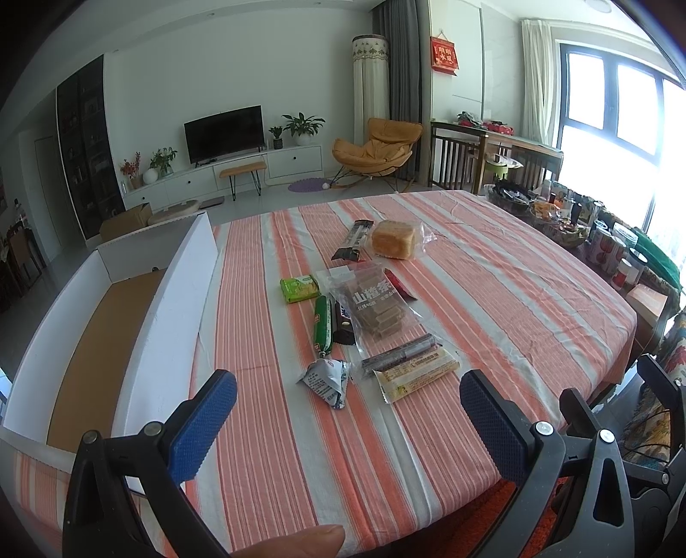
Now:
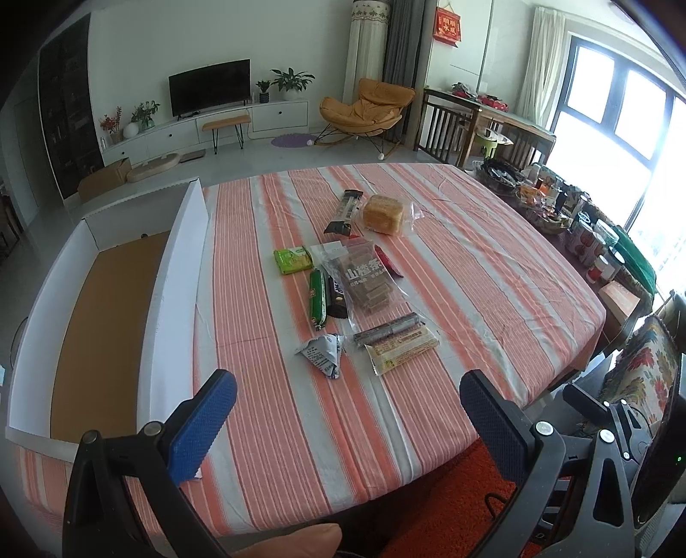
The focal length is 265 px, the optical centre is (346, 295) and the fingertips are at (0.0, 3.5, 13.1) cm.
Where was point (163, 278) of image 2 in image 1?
[159, 299]
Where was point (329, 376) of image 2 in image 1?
[333, 406]
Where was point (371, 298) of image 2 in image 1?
[381, 322]
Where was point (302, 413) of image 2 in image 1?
[300, 447]
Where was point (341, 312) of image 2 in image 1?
[349, 338]
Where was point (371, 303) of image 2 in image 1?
[381, 327]
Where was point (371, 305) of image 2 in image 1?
[381, 329]
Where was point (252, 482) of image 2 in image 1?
[239, 518]
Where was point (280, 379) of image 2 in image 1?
[278, 409]
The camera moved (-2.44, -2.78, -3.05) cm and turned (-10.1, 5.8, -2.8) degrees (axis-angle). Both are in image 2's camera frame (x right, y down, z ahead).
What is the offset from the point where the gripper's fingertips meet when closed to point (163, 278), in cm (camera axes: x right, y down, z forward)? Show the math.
In image 1: (159, 299)
Lens distortion: too large to triangulate
Depth by eye ≈ 24.6 cm
Right of the camera ≈ -20.7 cm
Down from the camera ≈ -1.9 cm
From the fingertips = (right, down, depth) - fingertips = (-20.7, -1.9, 24.6) - (0.0, 3.5, 13.1) = (-20.7, -5.4, 11.5) cm
Is that point where the fingertips would close? no
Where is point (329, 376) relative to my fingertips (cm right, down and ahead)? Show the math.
In image 1: (333, 406)
Lens distortion: small
With the camera's turn undone = (333, 406) rotated by (10.1, -5.8, 2.8) degrees = (303, 354)
Shift in x = 303 - 329 = -26 px
Pixels from centre = 303 - 346 = -43 px
Depth = (focal length × move right - pixels from centre × move ahead) / shift = (265 × (-2.44) - (-43) × (-3.05)) / (-26) = (-646.6 - 131.15) / (-26) = -777.75 / (-26) = 29.9 cm
Right of the camera ≈ -2.0 cm
Down from the camera ≈ 9.4 cm
From the fingertips = (right, down, depth) - fingertips = (-2.0, 9.4, 29.9) - (0.0, 3.5, 13.1) = (-2.0, 5.9, 16.8) cm
Is that point where the fingertips would close? no
